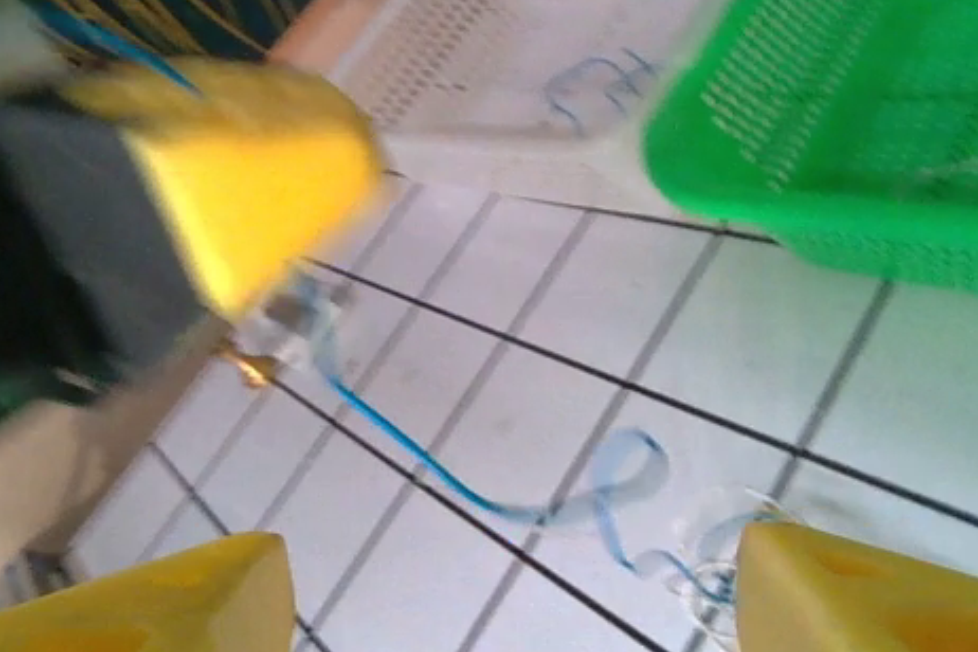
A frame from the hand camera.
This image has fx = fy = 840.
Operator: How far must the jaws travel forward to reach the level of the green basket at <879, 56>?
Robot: 0.382 m.
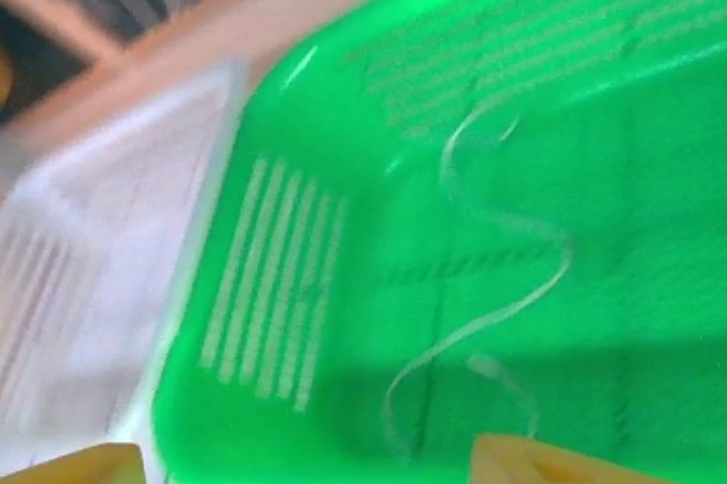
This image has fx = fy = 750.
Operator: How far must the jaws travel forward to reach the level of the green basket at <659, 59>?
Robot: 0.283 m.
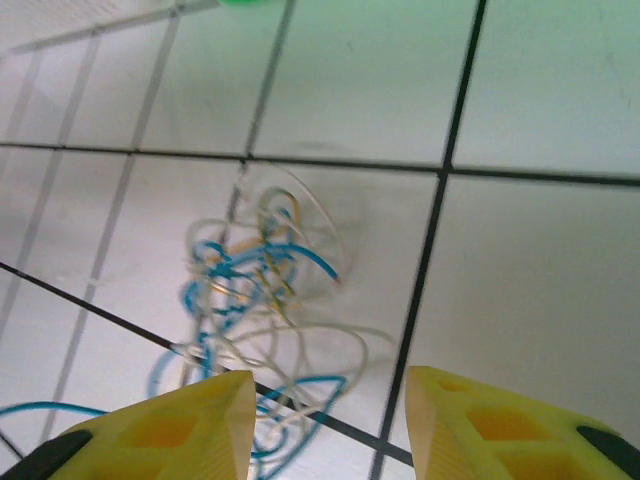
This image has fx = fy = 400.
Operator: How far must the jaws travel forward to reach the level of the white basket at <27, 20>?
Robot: 0.284 m.
